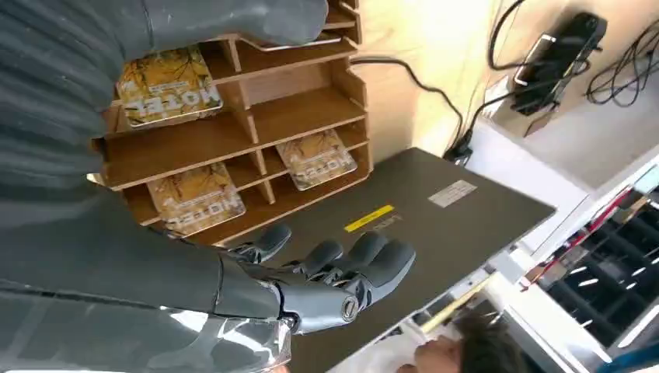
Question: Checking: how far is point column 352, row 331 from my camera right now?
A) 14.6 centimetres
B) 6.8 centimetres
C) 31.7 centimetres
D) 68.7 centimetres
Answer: C

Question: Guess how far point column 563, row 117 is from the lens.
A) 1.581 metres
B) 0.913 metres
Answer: B

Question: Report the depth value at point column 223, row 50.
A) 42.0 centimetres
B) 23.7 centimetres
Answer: B

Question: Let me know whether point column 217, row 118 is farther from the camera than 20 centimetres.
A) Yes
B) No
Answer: A

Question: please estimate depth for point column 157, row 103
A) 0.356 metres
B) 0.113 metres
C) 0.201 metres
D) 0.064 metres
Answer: C

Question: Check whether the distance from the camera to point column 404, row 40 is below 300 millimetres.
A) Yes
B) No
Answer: B

